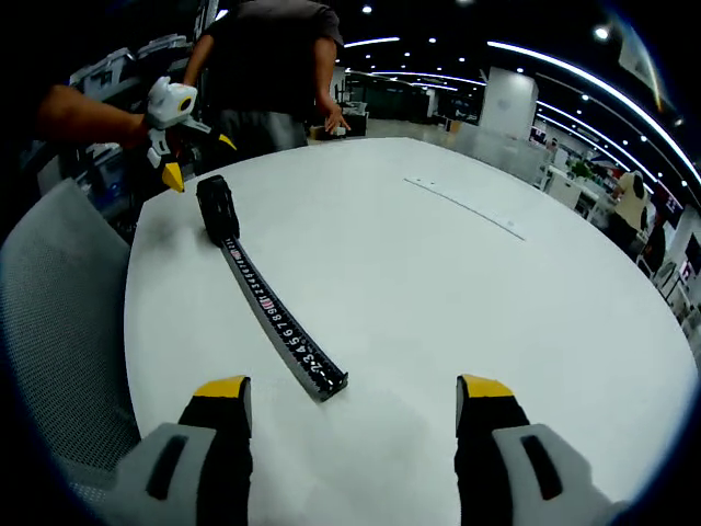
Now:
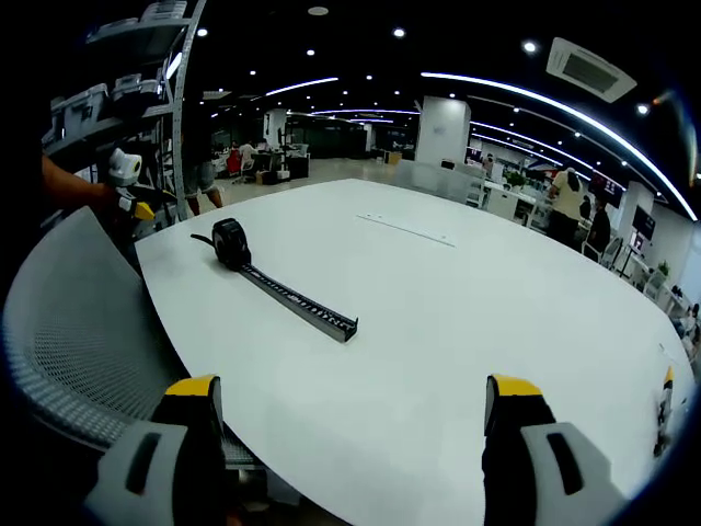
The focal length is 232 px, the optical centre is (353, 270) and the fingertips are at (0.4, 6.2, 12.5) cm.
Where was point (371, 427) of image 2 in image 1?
out of view
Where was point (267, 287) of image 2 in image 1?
[242, 278]
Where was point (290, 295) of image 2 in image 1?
[265, 297]
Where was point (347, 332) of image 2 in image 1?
[327, 389]
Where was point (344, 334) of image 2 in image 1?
[321, 392]
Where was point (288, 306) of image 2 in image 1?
[259, 315]
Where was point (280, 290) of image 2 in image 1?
[255, 287]
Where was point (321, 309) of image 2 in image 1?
[299, 334]
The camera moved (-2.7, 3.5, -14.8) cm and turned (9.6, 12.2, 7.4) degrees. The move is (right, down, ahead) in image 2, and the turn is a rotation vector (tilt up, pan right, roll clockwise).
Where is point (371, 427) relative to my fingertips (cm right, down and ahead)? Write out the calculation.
Match in image 1: out of view, so can't triangulate
Depth by eye ≈ 18.0 cm
Right of the camera ≈ 1.7 cm
Down from the camera ≈ 14.8 cm
Offset = (right, down, depth) - fingertips = (1.7, 14.8, 18.0) - (0.4, 6.2, 12.5) = (1.3, 8.6, 5.5) cm
If I closed now, would that point be between the fingertips? no
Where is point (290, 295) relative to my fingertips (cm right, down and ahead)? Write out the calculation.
Match in image 1: (265, 297)
Lens distortion: small
Corrected for the turn = (265, 297) rotated by (-9.6, -12.2, -7.4) degrees = (205, 360)
Shift in x = 205 - 290 = -85 px
Pixels from centre = 205 - 353 = -148 px
Depth = (focal length · move right - pixels from centre · move ahead) / shift = (232 · (-2.7) - (-148) · (-14.8)) / (-85) = (-626.4 - 2190.4) / (-85) = -2816.8 / (-85) = 33.1 cm
Right of the camera ≈ -9.3 cm
Down from the camera ≈ 3.7 cm
Offset = (right, down, depth) - fingertips = (-9.3, 3.7, 33.1) - (0.4, 6.2, 12.5) = (-9.7, -2.5, 20.6) cm
If I closed now, would that point be between the fingertips? no
